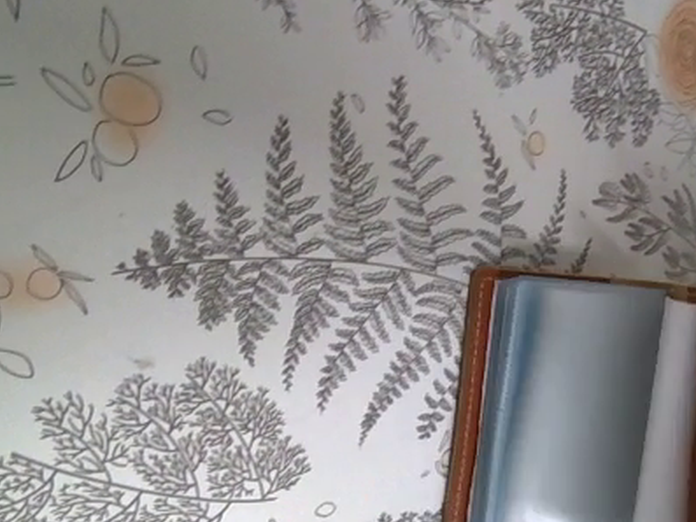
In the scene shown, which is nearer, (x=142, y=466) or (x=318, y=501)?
(x=142, y=466)

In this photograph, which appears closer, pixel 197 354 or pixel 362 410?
pixel 197 354

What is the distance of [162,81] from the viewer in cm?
15.8

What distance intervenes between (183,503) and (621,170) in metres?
0.185

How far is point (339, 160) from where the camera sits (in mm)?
183

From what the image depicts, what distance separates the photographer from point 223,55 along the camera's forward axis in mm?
164

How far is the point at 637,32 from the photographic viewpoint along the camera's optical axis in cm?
24.1

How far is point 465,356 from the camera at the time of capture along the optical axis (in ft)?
0.691

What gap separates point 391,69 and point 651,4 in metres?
0.118

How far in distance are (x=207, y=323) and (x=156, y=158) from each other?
0.130ft

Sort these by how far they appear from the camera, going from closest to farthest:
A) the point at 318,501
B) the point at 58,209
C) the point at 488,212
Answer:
the point at 58,209 < the point at 318,501 < the point at 488,212

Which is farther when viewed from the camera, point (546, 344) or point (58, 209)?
point (546, 344)

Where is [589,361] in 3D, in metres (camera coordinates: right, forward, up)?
(0.081, 0.221, -0.034)

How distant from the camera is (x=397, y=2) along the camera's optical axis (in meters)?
0.188

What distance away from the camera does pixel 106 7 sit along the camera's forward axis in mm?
151

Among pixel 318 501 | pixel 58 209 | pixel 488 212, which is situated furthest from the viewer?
pixel 488 212

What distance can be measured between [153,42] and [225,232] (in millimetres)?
44

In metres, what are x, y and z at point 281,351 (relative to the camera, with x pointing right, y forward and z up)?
(-0.017, 0.178, -0.024)

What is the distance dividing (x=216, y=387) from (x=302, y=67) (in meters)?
0.082

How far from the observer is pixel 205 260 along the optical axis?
0.544 feet

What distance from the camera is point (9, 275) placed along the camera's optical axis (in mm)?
144

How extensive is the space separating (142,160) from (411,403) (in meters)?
0.102

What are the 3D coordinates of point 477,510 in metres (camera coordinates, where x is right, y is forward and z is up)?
(0.042, 0.214, -0.082)
